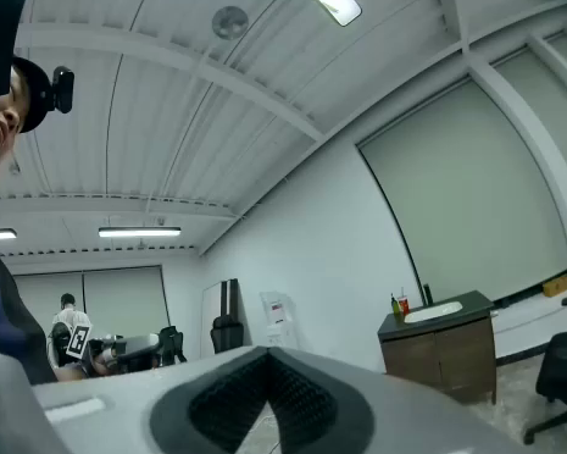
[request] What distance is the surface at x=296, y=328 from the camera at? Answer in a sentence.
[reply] In camera coordinates, the surface at x=296, y=328 has a depth of 2.28 m.
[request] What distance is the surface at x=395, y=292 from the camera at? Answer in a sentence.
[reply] In camera coordinates, the surface at x=395, y=292 has a depth of 1.56 m.
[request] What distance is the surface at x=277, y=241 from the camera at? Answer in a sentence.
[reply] In camera coordinates, the surface at x=277, y=241 has a depth of 2.68 m.
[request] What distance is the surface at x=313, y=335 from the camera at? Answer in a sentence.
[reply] In camera coordinates, the surface at x=313, y=335 has a depth of 2.09 m.
